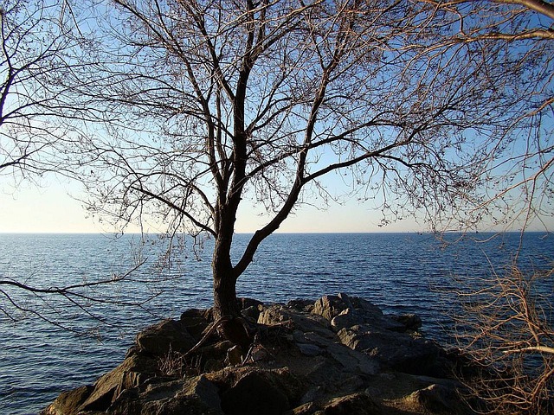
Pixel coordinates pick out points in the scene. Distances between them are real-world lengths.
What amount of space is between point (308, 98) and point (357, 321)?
6.73 metres

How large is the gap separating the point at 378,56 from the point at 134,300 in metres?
21.4

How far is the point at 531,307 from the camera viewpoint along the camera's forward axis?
572 centimetres

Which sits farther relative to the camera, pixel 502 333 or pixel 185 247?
pixel 185 247

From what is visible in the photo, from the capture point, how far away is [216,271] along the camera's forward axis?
9.87m

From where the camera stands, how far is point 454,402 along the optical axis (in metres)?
7.22

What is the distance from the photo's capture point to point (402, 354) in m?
9.57

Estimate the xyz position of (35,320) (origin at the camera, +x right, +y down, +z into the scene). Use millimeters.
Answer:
(-12884, 6016, 23406)

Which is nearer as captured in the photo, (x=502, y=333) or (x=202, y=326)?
(x=502, y=333)

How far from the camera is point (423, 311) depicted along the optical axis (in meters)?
24.1

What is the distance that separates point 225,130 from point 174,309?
16952 millimetres

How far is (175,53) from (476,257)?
46.7 metres

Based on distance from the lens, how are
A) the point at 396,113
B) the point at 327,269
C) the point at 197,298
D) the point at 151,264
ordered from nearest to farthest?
1. the point at 396,113
2. the point at 151,264
3. the point at 197,298
4. the point at 327,269

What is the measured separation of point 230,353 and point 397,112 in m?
5.69

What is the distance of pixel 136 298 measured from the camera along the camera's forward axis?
25469mm

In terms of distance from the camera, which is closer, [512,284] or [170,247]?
[512,284]

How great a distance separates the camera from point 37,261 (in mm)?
56094

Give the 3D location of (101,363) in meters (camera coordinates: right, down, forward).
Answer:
(-6.55, 5.84, 16.42)

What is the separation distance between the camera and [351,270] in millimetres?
47344

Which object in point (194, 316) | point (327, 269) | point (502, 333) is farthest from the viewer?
point (327, 269)

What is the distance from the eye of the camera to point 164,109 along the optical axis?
8.59m

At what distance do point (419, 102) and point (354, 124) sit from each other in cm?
296

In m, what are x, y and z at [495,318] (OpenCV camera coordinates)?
(3.04, 1.55, 6.11)
